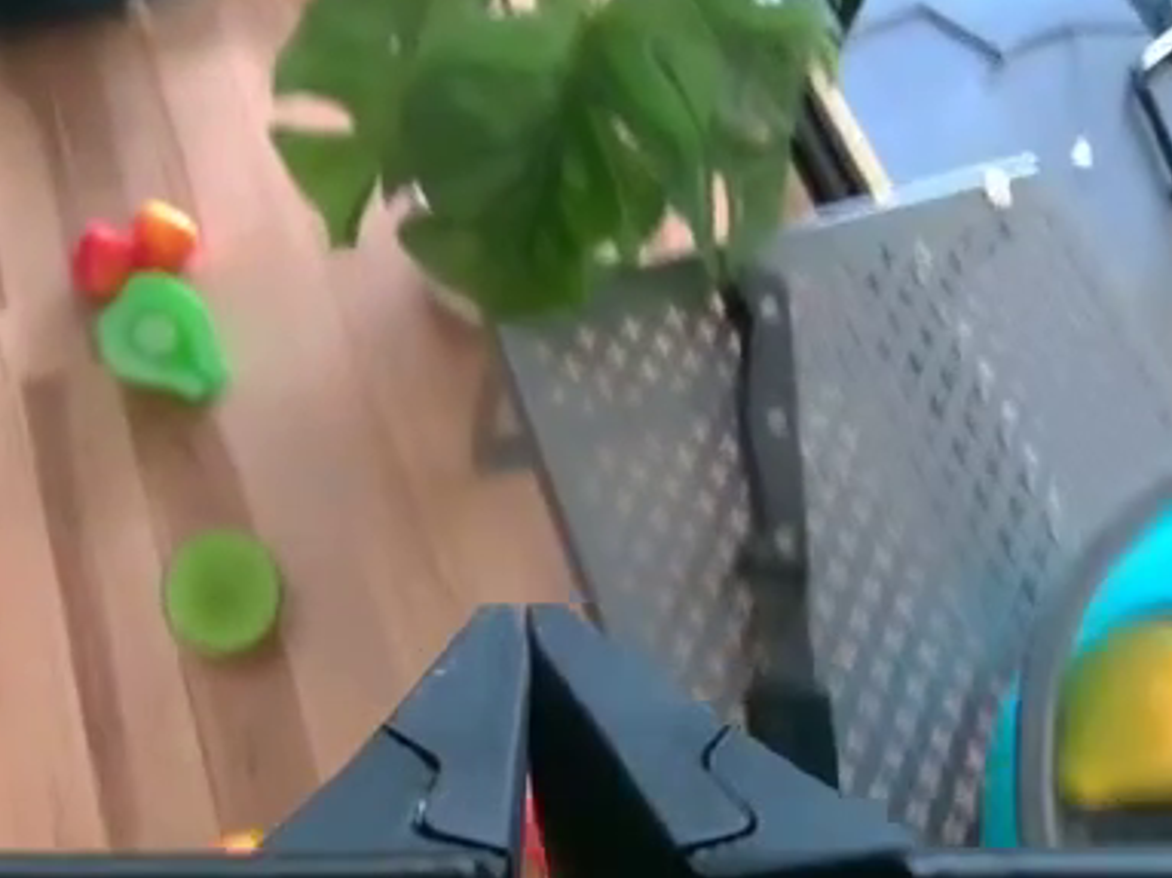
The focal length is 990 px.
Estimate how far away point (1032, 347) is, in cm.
33.3
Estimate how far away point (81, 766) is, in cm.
40.3
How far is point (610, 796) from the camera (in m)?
0.071
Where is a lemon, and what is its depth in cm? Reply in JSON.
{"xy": [1155, 711], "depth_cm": 25.3}
